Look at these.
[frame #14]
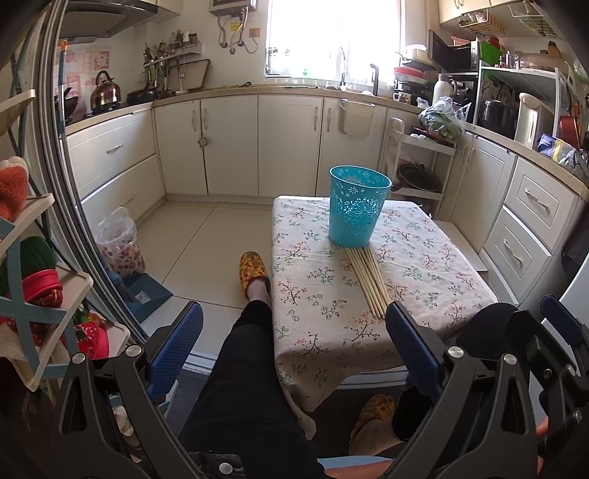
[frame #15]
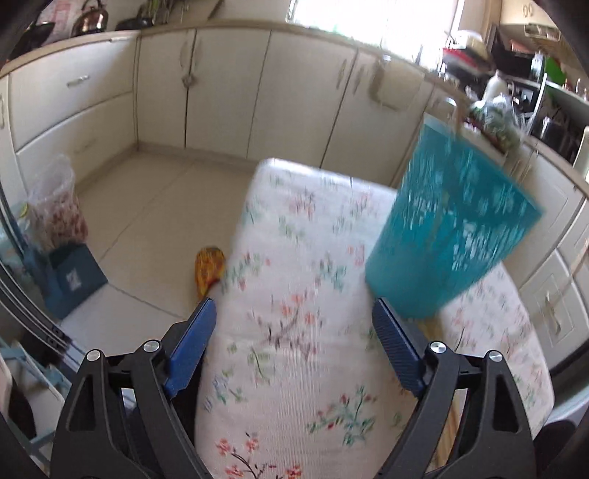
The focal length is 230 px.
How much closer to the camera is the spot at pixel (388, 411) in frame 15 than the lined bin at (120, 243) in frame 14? 0.656 m.
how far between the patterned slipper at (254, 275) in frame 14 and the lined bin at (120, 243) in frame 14 0.623 m.
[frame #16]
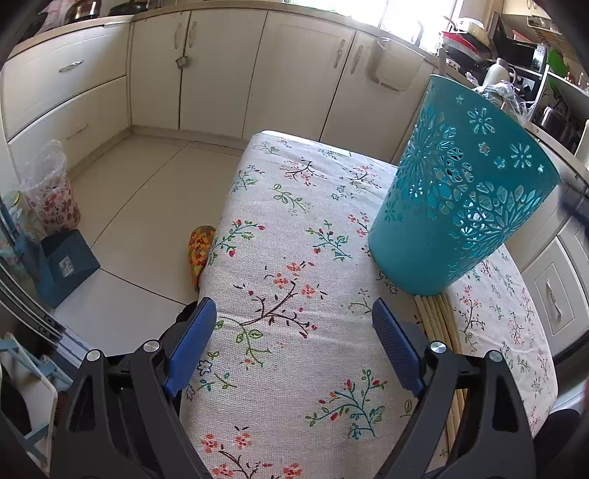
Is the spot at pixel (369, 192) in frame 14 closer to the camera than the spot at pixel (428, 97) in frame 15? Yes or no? Yes.
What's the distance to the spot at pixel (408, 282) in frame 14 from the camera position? 0.422 m.
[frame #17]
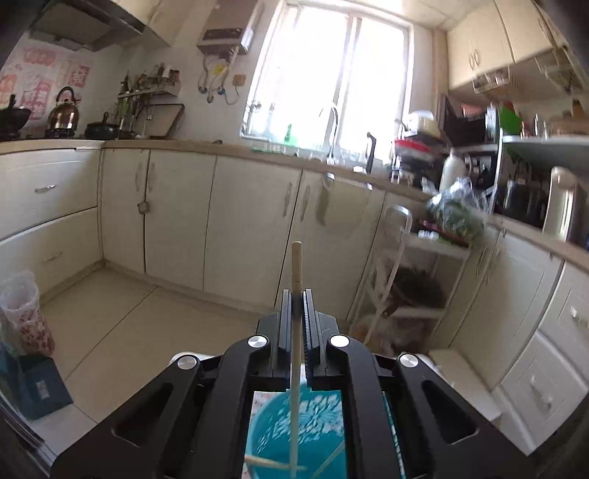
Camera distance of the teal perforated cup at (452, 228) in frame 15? 0.126 m.
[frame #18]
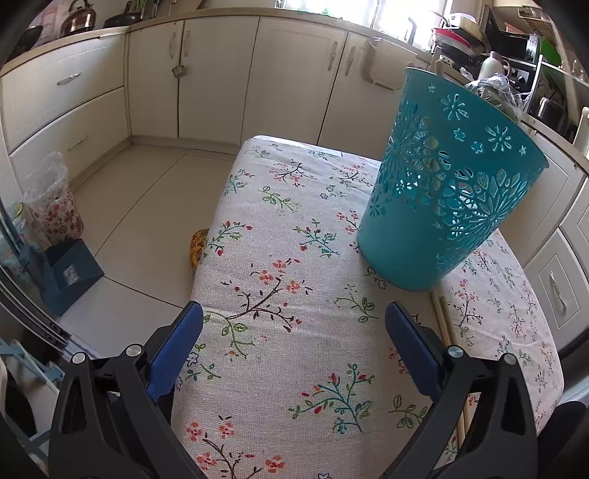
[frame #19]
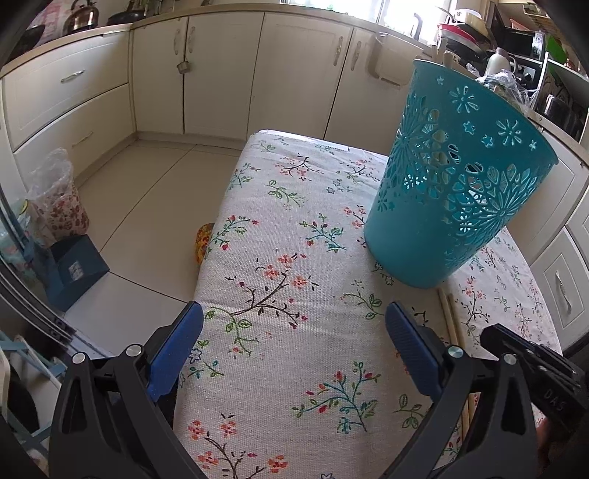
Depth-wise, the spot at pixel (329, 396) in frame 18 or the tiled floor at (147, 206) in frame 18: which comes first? The spot at pixel (329, 396) in frame 18.
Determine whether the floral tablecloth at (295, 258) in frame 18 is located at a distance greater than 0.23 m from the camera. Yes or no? No.
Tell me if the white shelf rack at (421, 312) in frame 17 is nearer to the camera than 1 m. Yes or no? Yes.
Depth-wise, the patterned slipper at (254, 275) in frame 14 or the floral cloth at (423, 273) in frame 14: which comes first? The floral cloth.
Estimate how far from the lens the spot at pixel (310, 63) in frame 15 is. 0.737 m.
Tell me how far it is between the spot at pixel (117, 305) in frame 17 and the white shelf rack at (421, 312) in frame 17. 1.383 m.
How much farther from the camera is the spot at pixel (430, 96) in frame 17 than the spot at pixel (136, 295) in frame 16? 0.693 m.
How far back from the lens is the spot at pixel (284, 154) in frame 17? 0.878 m.
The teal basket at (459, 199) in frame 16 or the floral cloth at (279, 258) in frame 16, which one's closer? The teal basket.
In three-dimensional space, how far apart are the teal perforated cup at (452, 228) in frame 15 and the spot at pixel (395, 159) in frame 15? 0.997 m.
